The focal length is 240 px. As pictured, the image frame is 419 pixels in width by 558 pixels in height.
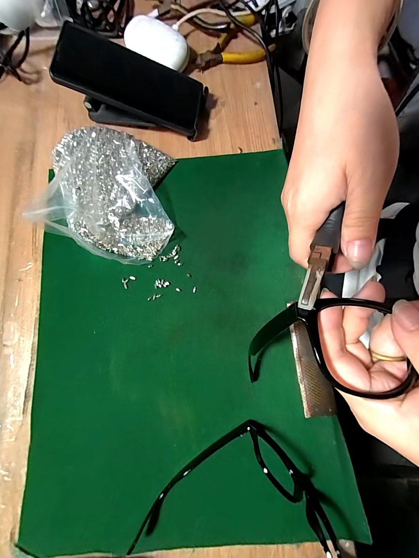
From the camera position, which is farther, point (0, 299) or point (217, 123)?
point (217, 123)

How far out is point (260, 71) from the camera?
0.34m

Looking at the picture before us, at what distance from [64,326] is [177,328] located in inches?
5.13

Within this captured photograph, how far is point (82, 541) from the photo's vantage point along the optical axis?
0.749 feet

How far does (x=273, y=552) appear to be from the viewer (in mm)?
225

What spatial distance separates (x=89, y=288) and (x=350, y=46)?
11.61 inches

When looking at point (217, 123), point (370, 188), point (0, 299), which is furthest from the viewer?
point (217, 123)

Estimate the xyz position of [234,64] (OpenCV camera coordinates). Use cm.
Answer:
(3.6, -31.2, 34.5)

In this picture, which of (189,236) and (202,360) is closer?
(202,360)

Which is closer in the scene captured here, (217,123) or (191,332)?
(191,332)

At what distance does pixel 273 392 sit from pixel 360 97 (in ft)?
0.82

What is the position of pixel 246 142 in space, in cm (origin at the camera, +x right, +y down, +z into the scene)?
(5.0, -18.3, 32.0)

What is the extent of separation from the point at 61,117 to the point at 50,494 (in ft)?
1.50

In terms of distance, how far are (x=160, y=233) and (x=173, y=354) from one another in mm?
142

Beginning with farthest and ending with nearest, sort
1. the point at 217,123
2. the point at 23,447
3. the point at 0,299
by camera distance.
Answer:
1. the point at 217,123
2. the point at 0,299
3. the point at 23,447

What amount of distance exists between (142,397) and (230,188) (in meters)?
0.27

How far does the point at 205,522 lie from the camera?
23.0cm

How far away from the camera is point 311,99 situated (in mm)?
133

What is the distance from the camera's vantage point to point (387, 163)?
0.399 feet

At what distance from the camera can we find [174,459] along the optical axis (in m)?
0.24

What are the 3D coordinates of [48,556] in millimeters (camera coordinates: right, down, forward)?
(-153, 265, 226)

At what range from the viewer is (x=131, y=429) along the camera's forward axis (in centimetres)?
25.2

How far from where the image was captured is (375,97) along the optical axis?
0.12 metres
